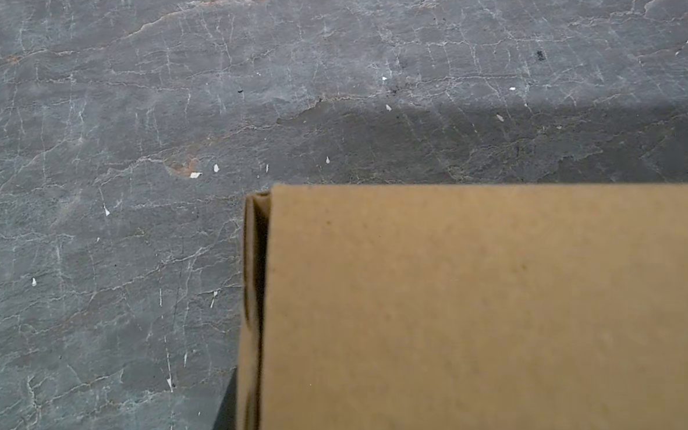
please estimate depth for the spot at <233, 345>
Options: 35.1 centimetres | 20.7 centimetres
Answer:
20.7 centimetres
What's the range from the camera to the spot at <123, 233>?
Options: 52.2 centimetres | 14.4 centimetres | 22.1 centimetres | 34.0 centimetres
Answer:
22.1 centimetres
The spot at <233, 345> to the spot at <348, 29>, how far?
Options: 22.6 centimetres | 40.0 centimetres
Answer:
22.6 centimetres
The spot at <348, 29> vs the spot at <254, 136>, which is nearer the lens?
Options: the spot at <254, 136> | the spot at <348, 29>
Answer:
the spot at <254, 136>
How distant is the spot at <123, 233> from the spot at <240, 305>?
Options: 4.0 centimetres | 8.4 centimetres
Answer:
8.4 centimetres
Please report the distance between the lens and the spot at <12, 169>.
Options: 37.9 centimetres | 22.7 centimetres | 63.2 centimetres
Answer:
22.7 centimetres
